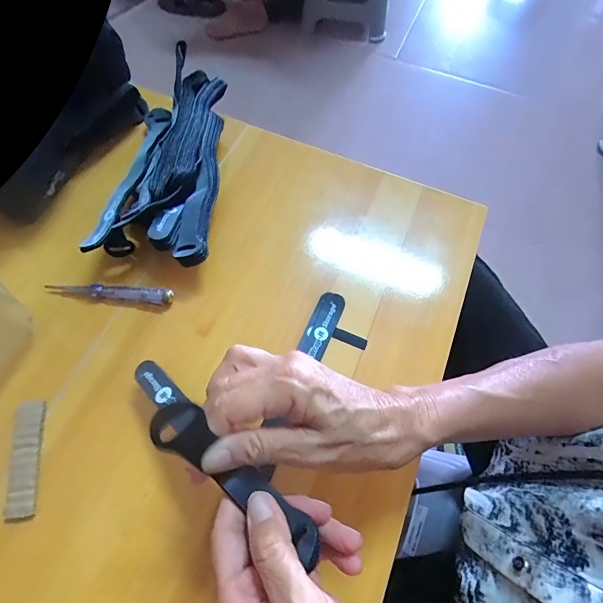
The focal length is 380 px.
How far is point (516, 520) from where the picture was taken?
0.274 metres

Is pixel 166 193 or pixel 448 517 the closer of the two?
pixel 166 193

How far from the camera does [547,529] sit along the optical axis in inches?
9.74

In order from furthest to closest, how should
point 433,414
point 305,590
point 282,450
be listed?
point 433,414 → point 282,450 → point 305,590

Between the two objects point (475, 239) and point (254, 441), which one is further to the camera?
point (475, 239)

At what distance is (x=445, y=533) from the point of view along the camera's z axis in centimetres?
48.1

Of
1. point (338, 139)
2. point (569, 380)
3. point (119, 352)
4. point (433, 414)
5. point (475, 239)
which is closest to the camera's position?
point (433, 414)

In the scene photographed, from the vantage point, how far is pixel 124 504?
0.290 metres

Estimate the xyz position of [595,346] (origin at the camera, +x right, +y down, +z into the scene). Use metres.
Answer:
(0.217, 0.033, 0.277)

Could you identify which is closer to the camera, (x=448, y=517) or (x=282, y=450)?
(x=282, y=450)

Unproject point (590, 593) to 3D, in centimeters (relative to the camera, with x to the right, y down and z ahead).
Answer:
(16.0, 16.2, 20.9)

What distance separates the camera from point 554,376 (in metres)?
0.258

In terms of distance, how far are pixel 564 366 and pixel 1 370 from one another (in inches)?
17.84

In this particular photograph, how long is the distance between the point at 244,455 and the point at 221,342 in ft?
0.491

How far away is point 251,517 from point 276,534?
0.061 feet

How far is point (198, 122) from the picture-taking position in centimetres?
41.2

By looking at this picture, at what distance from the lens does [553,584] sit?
225 millimetres

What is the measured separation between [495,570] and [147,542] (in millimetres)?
253

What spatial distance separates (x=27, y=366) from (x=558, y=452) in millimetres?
449

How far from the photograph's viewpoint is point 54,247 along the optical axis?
0.376 m

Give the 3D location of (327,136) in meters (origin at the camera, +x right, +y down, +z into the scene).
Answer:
(0.102, -0.644, 1.464)

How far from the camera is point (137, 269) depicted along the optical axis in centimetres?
37.1

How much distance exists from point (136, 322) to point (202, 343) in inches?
2.60
